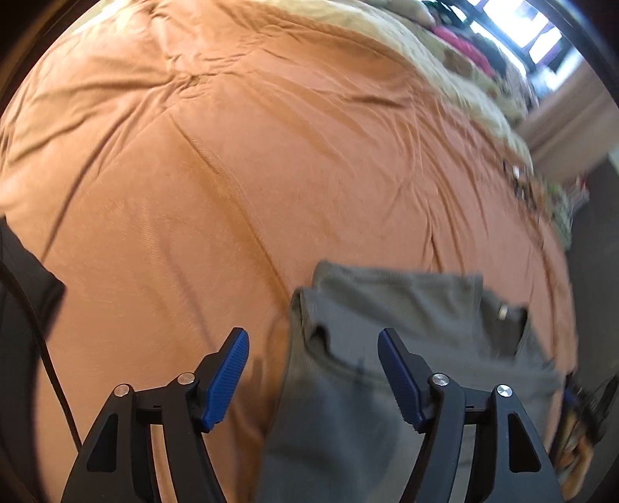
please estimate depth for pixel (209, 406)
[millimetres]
63 millimetres.
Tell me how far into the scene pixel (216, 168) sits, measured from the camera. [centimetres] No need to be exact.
21 centimetres.
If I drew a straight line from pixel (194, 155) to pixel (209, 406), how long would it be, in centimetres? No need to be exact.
24 centimetres.
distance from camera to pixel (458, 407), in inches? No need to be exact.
2 inches.
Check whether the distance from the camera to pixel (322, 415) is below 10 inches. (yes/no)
Yes.
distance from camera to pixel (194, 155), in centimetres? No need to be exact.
21 centimetres.
